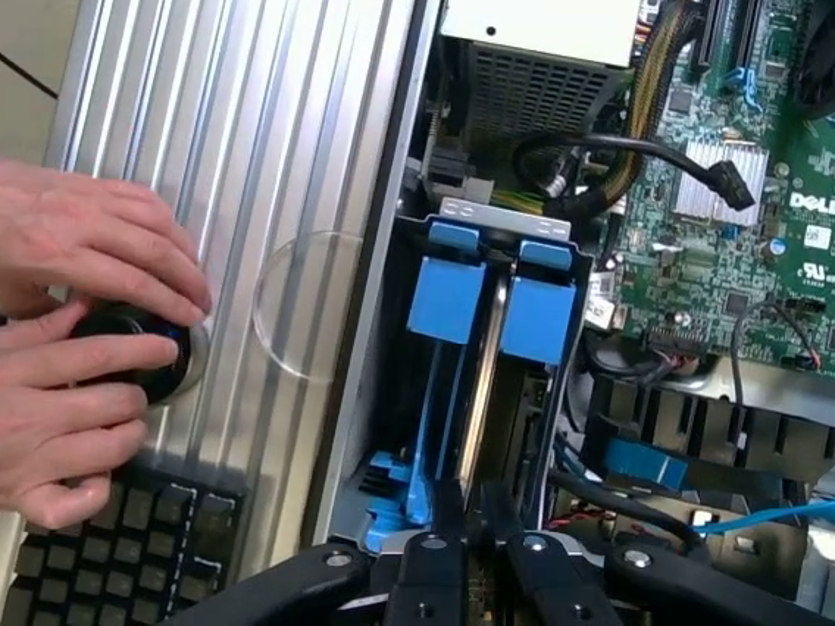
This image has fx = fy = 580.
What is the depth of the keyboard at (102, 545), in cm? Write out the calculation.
Physical span ~ 12.5 cm
Edge pixels: (21, 545), (233, 545)
Apparent span = 233 - 21 = 212 px
Depth = focal length * physical span / apparent span = 580 * 12.5 / 212 = 34.2 cm
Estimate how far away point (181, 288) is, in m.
0.332
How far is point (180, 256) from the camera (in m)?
0.326
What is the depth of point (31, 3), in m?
1.317
